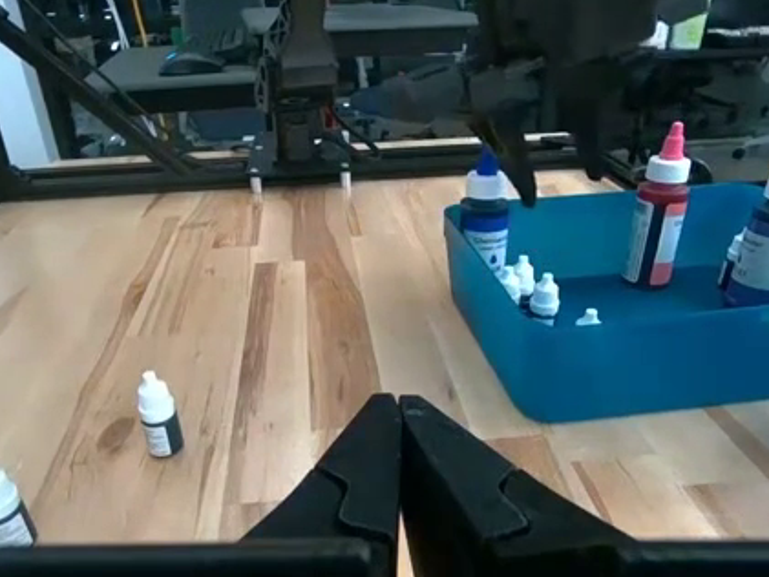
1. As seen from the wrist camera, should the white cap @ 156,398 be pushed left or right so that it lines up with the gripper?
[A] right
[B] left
A
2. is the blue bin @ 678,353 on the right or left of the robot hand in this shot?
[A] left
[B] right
B
